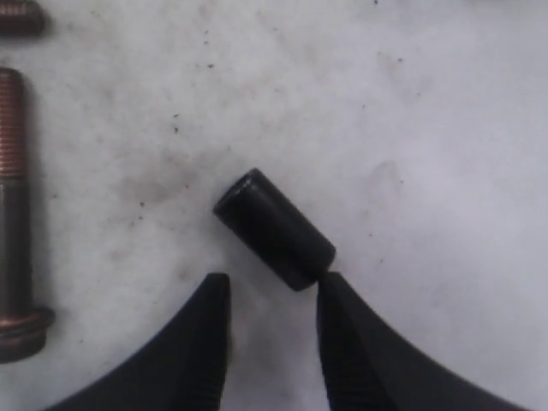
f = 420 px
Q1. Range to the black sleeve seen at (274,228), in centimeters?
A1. ~11.4 cm

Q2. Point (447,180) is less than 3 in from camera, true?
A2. no

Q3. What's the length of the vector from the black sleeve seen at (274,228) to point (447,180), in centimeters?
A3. ~6.2 cm

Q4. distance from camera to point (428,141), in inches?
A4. ~5.3 in

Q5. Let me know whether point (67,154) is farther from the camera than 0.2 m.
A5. no

